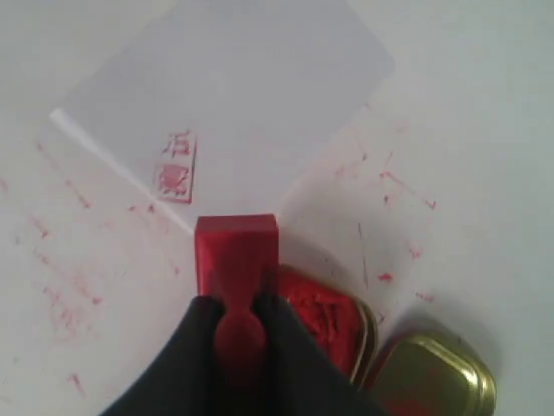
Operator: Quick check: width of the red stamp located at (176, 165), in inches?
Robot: 0.7 in
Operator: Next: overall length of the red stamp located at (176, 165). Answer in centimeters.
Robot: 3.4 cm
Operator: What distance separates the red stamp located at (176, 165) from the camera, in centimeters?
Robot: 24.7 cm
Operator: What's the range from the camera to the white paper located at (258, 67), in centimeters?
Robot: 26.2 cm
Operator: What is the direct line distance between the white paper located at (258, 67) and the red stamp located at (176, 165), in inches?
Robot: 2.7 in
